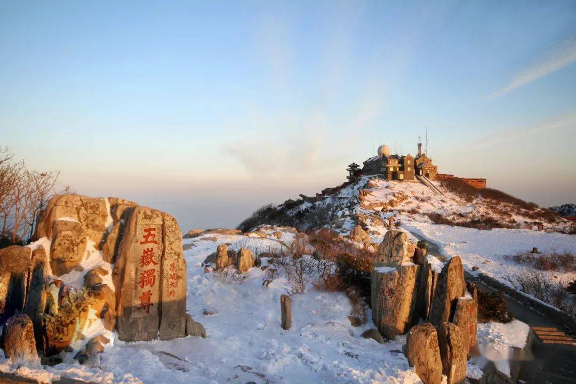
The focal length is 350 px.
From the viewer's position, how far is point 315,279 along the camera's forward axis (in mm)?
11914

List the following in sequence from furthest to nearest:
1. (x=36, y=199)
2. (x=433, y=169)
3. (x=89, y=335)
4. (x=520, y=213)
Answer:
(x=433, y=169)
(x=520, y=213)
(x=36, y=199)
(x=89, y=335)

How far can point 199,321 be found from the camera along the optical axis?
926cm

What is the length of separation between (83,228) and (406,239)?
7.74m

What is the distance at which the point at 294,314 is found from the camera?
9.95 meters

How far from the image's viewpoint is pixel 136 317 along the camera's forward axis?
7.00m

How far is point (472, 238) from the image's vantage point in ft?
85.9

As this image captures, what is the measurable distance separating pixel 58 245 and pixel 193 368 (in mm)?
3671

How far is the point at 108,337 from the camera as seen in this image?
6.54m

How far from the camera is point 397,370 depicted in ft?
21.4

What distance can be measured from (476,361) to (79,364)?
329 inches

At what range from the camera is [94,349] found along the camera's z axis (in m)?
6.05

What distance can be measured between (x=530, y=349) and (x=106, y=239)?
36.2 feet

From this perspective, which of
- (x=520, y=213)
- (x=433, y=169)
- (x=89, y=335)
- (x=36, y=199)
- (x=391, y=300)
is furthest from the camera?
(x=433, y=169)

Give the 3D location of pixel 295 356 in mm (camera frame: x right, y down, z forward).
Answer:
(166, 3524, 7410)

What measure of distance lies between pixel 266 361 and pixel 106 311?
3.34 m

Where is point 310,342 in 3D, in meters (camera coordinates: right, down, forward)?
(0.53, 3.57, 8.23)

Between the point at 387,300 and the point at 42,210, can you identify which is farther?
the point at 387,300

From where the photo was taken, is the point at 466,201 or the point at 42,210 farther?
the point at 466,201

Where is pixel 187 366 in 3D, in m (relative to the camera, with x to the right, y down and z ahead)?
(-1.86, 3.22, 6.39)

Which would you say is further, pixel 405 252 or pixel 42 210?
pixel 405 252

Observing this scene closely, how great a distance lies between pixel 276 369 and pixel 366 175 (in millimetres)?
52808

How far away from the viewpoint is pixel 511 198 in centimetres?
5022
